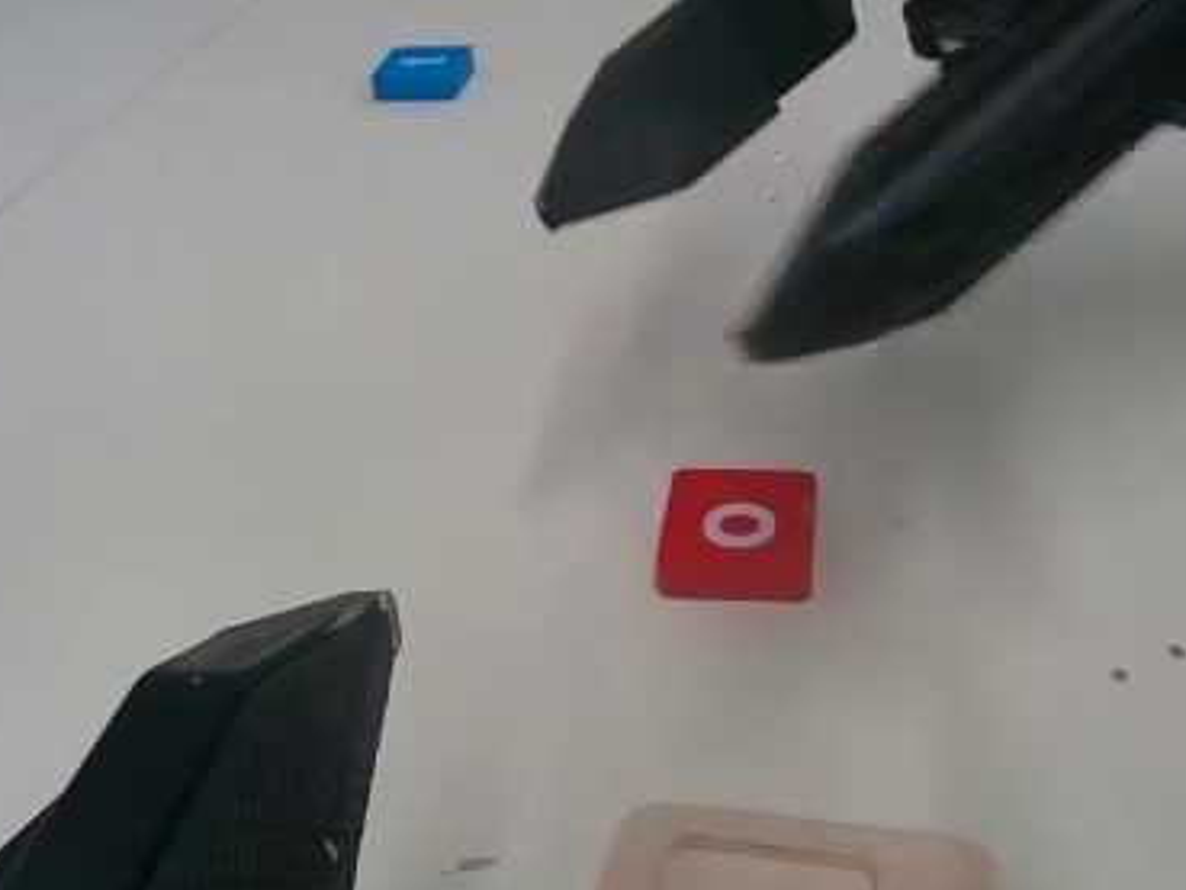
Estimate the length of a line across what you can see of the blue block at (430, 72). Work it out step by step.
Actual size ≈ 3.9 cm
Edge pixels: (374, 72), (474, 72)
Size in pixels = 474 − 374 = 100 px
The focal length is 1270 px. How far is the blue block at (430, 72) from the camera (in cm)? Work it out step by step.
Distance from the camera = focal length × actual size ÷ size in pixels = 1270 × 3.9 ÷ 100 = 49.5 cm
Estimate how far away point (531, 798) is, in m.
0.233
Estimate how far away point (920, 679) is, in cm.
25.1
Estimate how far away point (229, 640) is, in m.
0.085
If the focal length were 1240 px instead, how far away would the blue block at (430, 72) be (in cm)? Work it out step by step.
Distance from the camera = focal length × actual size ÷ size in pixels = 1240 × 3.9 ÷ 100 = 48.4 cm
